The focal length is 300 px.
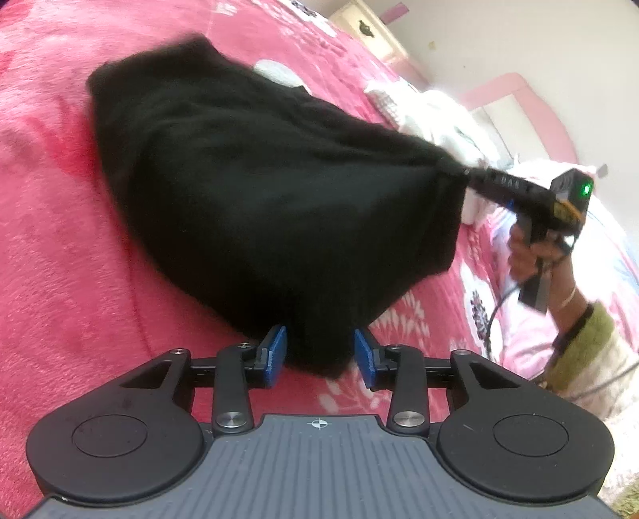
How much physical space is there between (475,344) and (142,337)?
1.661 feet

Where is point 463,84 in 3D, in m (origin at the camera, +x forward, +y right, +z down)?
(1.274, 0.773, -0.979)

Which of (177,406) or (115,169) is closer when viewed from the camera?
(177,406)

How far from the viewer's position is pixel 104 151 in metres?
0.130

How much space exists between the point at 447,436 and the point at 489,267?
0.839 meters

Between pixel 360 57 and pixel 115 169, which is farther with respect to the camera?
pixel 360 57

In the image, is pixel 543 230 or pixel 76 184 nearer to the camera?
pixel 76 184

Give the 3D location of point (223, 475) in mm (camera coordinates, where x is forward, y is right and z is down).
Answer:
(47, -19, 42)

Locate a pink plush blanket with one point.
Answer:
(60, 248)

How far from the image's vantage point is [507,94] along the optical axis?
1.104 m

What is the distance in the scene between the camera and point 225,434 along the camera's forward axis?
61mm

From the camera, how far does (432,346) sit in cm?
33.0

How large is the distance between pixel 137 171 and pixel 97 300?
69 mm

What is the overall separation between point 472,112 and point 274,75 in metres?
1.345

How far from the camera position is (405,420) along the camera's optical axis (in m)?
0.064

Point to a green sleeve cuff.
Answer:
(587, 339)

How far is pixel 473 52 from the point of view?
118.0cm

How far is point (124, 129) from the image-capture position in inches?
5.10

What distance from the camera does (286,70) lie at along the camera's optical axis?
334 millimetres
